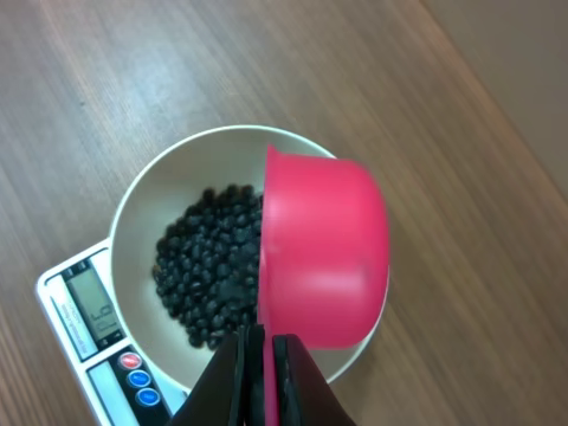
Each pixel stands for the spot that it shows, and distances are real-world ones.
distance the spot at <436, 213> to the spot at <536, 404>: 7.4 in
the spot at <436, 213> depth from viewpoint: 14.9 in
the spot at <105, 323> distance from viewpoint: 11.0 in
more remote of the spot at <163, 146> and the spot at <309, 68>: The spot at <309, 68>
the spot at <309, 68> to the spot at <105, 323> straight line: 11.9 in
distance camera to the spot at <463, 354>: 13.7 in
